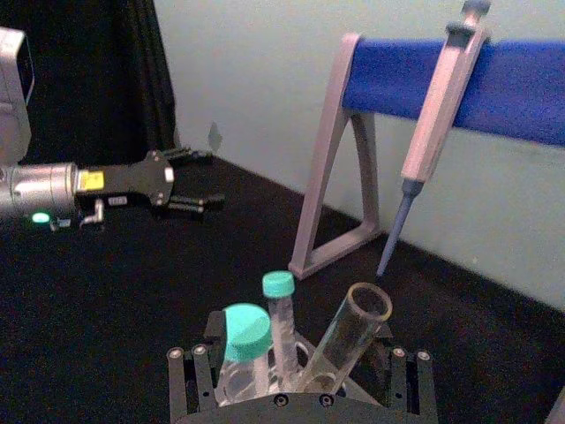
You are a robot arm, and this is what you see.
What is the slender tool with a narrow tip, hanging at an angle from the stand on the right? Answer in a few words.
A pipette
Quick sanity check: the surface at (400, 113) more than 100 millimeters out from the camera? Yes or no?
Yes.
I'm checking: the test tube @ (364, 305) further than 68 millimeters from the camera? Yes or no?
Yes.
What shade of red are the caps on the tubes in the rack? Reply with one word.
Teal
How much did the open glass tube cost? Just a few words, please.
Can't tell from the photo
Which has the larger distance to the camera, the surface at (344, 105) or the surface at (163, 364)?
The surface at (344, 105).
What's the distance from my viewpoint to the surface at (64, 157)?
860 millimeters.
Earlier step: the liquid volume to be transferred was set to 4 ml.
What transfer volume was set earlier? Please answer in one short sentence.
The transfer volume was set to 4 ml.
